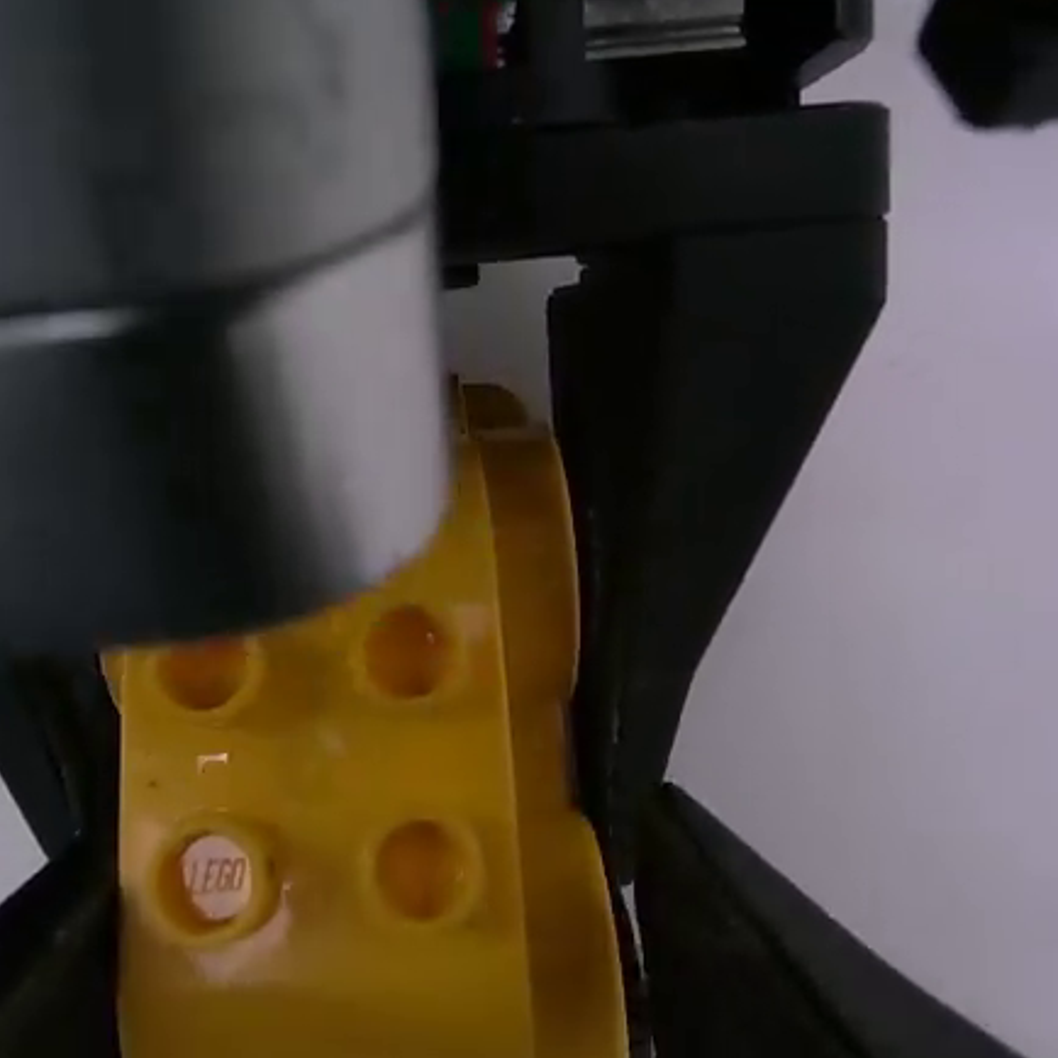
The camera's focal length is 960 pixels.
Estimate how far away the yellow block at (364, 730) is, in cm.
9.1
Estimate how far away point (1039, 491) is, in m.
0.144
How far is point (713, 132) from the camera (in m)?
0.067
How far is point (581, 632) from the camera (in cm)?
9.5
